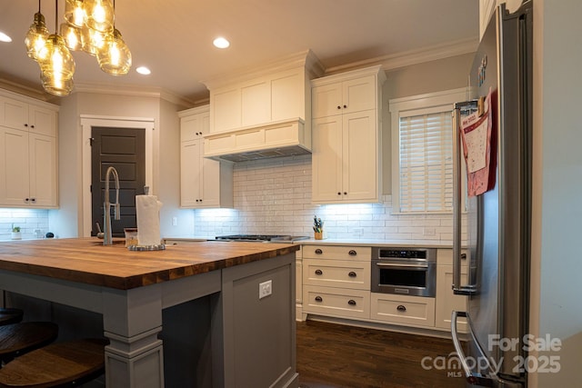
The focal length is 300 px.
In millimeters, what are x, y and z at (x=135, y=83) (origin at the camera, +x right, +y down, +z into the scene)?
(-2209, -1572, 4211)

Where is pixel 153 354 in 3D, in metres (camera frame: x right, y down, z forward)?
(-0.49, 0.57, 1.05)

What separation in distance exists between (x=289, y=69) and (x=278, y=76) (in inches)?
6.3

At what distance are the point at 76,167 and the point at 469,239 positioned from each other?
4.79 metres

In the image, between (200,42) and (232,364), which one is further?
(200,42)

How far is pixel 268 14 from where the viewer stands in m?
2.78

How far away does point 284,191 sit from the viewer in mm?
4145

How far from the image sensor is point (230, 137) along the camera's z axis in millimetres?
3859

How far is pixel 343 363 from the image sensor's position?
2.39 metres

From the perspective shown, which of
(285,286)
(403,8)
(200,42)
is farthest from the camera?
(200,42)

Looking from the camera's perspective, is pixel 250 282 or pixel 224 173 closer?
pixel 250 282

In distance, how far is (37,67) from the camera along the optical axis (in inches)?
148

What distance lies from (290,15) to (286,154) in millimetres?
1618

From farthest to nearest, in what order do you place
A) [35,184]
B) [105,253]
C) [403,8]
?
[35,184], [403,8], [105,253]

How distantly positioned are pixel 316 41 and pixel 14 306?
3491 mm

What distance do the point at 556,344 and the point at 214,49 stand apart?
366 centimetres

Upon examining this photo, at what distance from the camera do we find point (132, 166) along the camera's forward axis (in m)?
4.34

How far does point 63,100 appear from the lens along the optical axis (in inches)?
172

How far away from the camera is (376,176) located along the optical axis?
3.31 meters

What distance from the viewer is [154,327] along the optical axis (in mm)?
1057

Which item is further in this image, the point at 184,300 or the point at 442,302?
the point at 442,302

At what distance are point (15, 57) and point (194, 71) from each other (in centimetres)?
201

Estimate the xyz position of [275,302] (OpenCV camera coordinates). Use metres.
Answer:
(-0.09, 0.66, 1.81)
